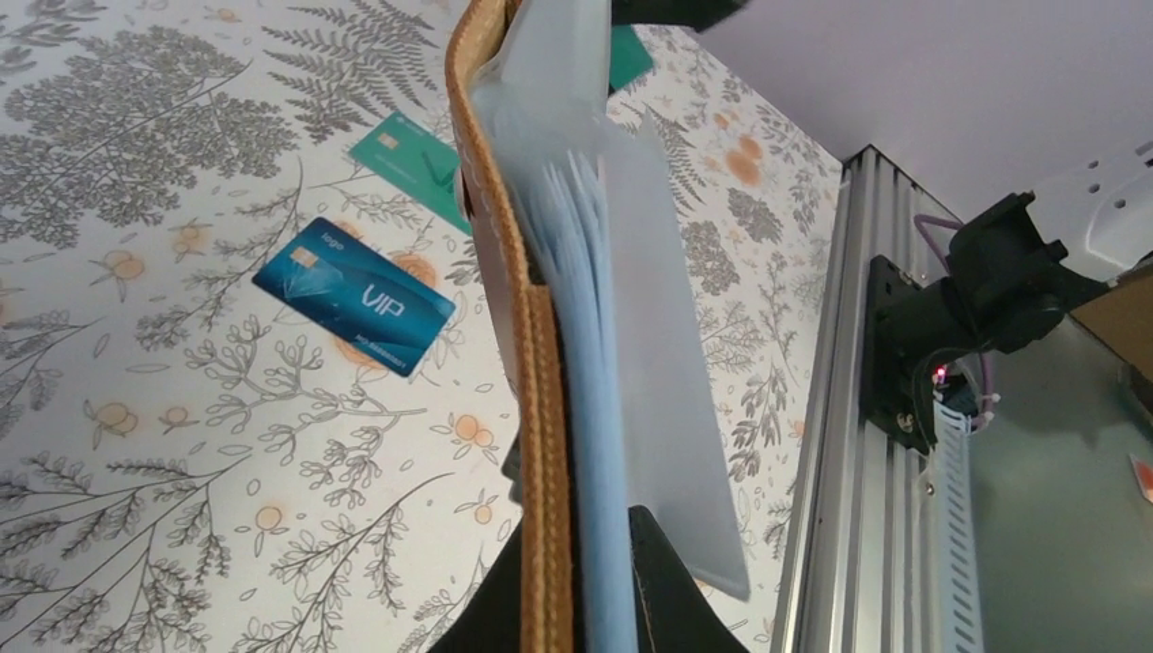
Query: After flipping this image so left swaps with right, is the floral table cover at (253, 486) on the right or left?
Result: right
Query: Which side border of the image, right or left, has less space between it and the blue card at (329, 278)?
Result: left
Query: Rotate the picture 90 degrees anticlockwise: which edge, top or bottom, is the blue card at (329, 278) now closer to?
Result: bottom
